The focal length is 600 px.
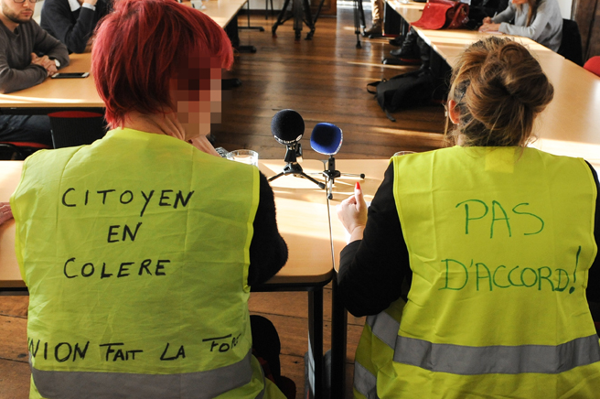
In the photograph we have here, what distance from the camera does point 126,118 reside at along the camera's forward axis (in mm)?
1126

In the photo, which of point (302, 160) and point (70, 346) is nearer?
point (70, 346)

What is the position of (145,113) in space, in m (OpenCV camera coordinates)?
(-0.28, -0.16, 1.12)

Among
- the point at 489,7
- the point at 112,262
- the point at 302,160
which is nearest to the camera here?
the point at 112,262

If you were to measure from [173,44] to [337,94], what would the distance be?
14.7ft

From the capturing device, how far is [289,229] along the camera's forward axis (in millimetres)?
1655

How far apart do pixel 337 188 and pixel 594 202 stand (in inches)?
36.2

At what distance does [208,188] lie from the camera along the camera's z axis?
101cm

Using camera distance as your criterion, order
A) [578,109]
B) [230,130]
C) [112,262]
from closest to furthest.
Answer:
[112,262] → [578,109] → [230,130]

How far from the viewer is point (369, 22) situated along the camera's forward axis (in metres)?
9.08

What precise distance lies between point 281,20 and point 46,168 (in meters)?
7.40

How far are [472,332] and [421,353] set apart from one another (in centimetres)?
11

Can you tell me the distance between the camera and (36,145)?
117 inches

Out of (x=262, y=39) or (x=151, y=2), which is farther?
(x=262, y=39)

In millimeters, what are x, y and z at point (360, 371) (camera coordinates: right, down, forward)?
(130, 363, 1270)

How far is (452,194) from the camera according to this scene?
1.07 metres

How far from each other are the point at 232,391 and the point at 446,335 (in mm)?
393

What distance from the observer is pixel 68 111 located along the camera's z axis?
9.47ft

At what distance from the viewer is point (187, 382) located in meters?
1.01

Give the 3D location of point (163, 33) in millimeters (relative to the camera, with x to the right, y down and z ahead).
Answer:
(-237, -290, 1058)

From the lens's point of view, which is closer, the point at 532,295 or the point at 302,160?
the point at 532,295

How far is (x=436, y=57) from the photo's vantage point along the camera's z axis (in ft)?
16.6

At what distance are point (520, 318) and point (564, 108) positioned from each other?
1.99 m
